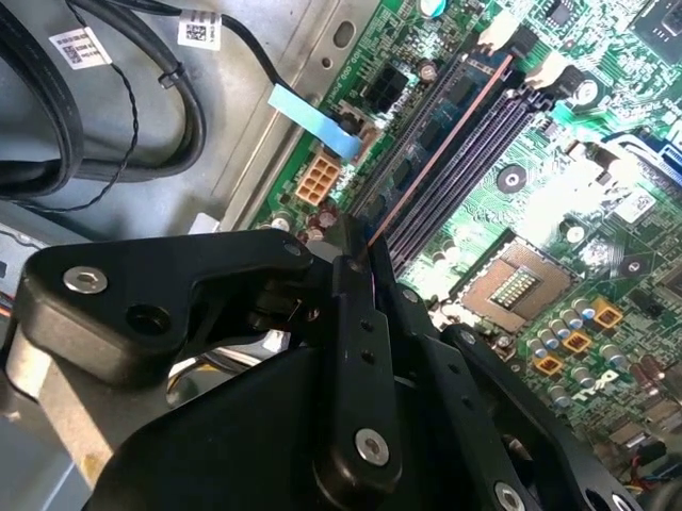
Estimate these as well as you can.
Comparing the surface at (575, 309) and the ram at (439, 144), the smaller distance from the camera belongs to the ram at (439, 144).
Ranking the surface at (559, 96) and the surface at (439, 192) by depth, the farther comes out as the surface at (439, 192).
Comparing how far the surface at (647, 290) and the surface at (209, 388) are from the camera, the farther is the surface at (209, 388).
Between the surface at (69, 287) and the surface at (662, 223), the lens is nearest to the surface at (69, 287).
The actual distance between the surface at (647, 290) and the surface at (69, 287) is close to 0.228 metres.
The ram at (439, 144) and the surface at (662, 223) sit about 0.107 metres from each other.
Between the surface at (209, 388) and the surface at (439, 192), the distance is 0.174 metres.
